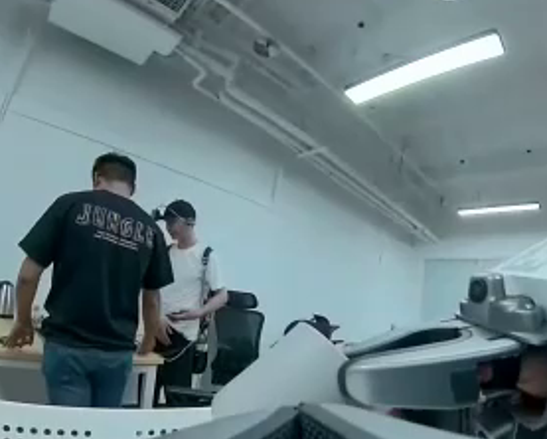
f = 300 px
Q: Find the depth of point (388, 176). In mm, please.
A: 4987
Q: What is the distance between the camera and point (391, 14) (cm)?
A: 246.9
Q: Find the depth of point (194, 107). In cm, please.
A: 302.3
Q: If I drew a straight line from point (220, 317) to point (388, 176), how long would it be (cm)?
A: 375.4
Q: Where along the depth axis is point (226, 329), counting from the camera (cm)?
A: 275.3
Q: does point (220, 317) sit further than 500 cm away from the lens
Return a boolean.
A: False
